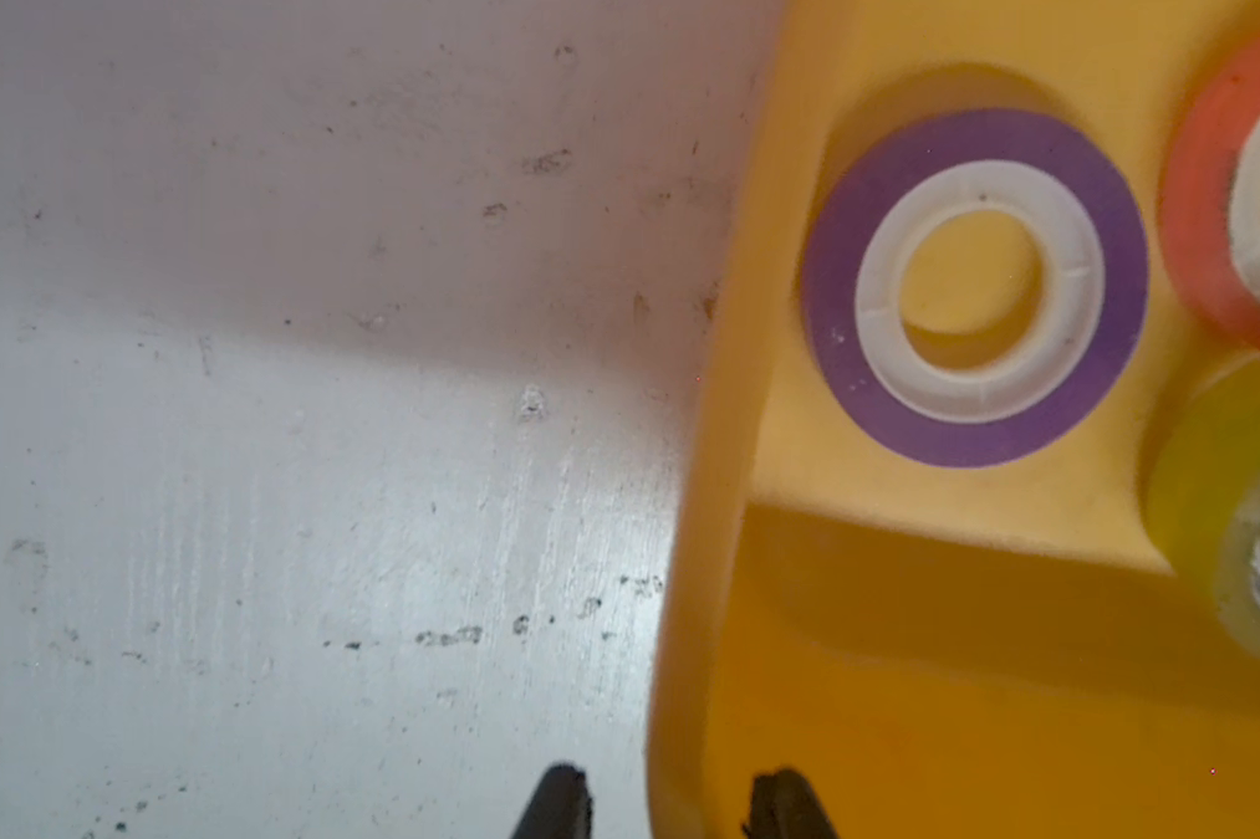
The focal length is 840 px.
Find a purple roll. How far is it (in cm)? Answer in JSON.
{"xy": [1013, 163], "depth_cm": 13.3}
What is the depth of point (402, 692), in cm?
15.4
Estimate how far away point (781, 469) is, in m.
0.149
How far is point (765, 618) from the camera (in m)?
0.150
